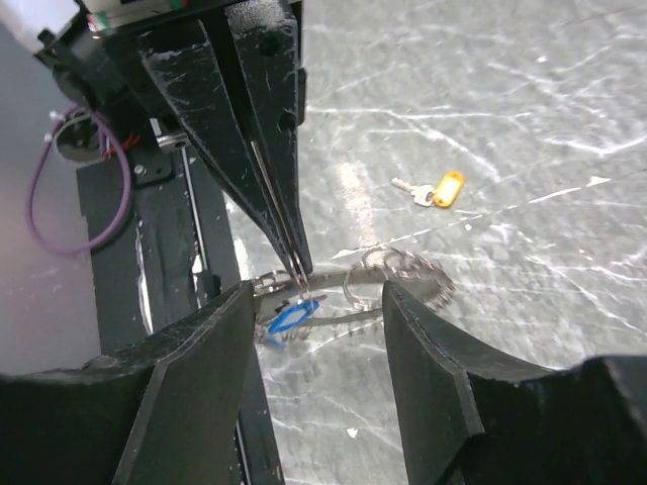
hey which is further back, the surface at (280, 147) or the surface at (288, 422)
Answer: The surface at (288, 422), it's more distant.
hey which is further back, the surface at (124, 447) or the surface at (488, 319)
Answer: The surface at (488, 319), it's more distant.
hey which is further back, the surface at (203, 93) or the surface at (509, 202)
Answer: The surface at (509, 202), it's more distant.
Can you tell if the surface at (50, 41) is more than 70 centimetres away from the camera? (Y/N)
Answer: N.
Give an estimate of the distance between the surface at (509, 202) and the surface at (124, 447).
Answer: 45 centimetres or so.
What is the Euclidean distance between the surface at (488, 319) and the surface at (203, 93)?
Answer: Around 36 centimetres.
